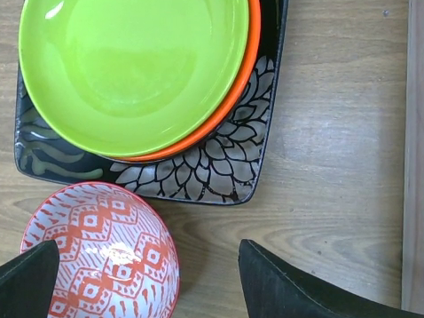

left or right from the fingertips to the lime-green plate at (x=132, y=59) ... left
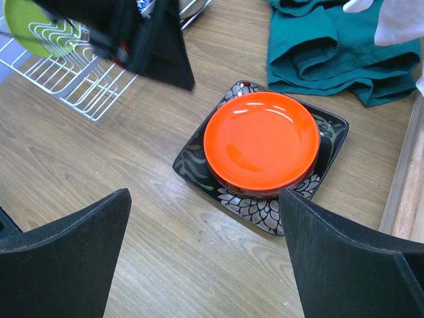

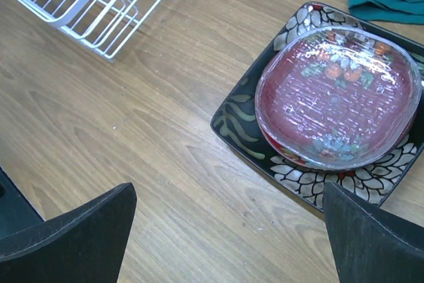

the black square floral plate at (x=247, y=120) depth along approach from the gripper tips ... 173 mm
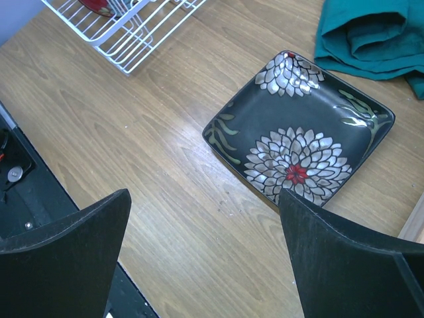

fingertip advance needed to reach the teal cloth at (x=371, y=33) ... 292 mm
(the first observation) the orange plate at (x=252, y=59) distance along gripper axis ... 106 mm
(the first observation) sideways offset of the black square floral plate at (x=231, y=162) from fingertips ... right by 55 mm
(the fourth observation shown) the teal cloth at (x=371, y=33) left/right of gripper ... right
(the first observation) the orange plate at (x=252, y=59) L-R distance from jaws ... right by 58 mm
